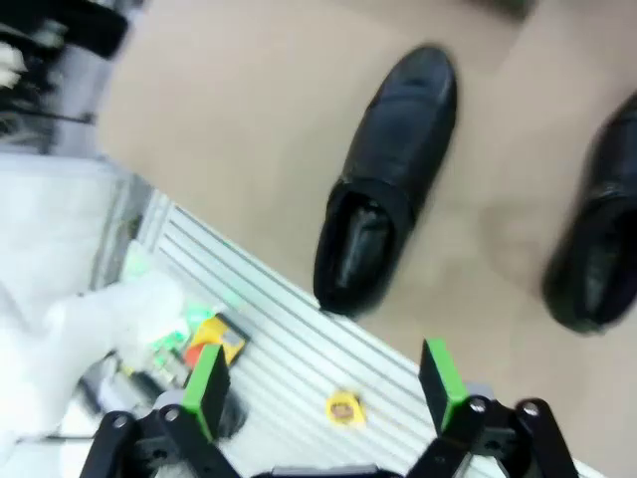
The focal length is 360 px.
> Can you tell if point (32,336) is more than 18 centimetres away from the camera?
Yes
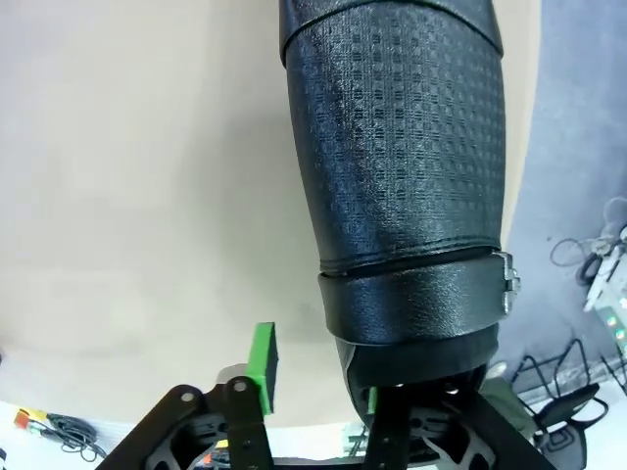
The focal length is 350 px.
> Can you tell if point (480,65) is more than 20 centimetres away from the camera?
No
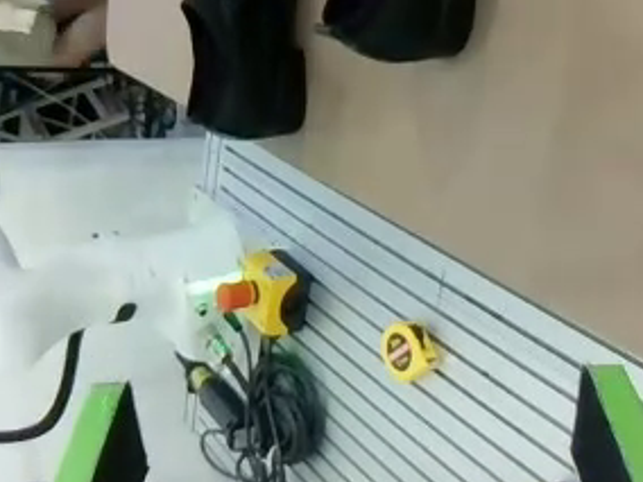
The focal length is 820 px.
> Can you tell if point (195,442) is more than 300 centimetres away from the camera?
No
